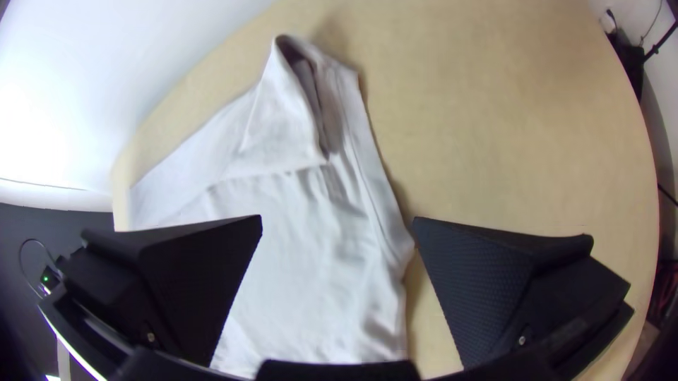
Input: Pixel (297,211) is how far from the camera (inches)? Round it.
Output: 9
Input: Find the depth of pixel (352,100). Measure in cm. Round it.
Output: 23
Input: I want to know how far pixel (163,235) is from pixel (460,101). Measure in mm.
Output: 216
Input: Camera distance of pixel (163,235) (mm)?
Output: 51
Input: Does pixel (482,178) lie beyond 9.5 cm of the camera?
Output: yes
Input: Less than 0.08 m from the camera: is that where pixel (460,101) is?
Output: no
